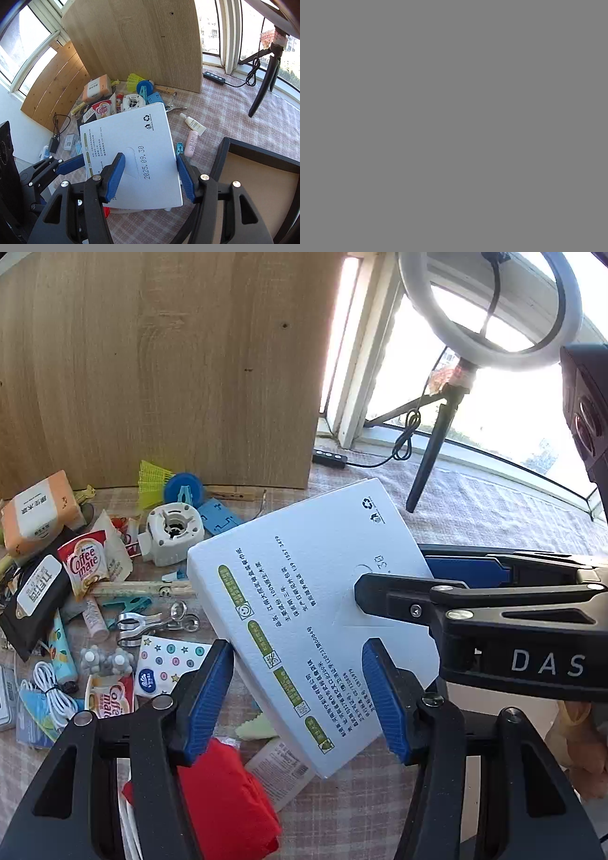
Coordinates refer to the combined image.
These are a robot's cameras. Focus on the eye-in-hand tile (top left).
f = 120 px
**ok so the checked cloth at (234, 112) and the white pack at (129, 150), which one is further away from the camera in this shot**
The checked cloth.

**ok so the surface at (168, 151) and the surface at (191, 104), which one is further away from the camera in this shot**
The surface at (191, 104).

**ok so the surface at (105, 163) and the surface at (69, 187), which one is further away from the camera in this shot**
The surface at (105, 163).

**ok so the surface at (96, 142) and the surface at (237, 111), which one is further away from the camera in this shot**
The surface at (237, 111).

